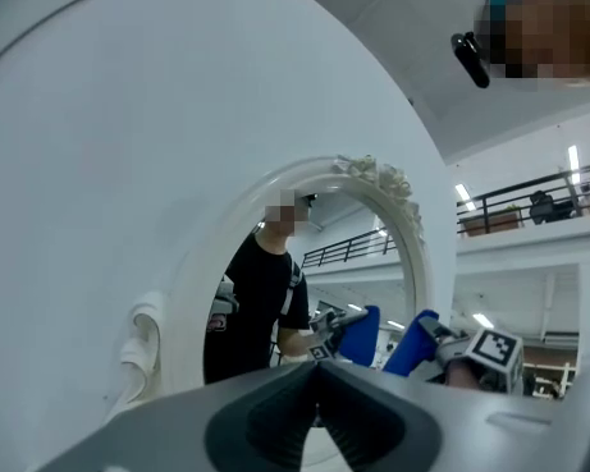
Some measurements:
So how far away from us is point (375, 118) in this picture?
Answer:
0.520 metres
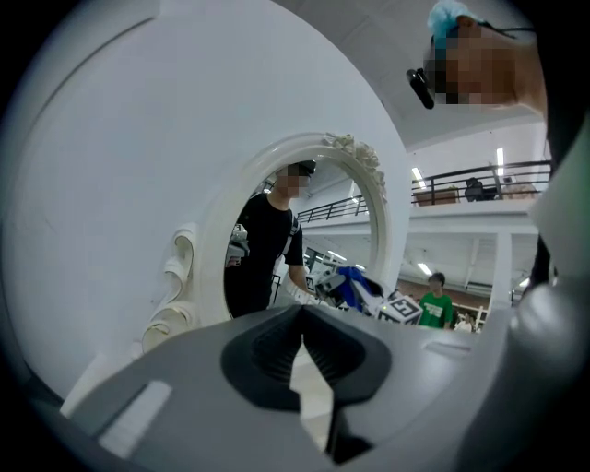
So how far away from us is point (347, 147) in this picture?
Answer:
0.332 metres
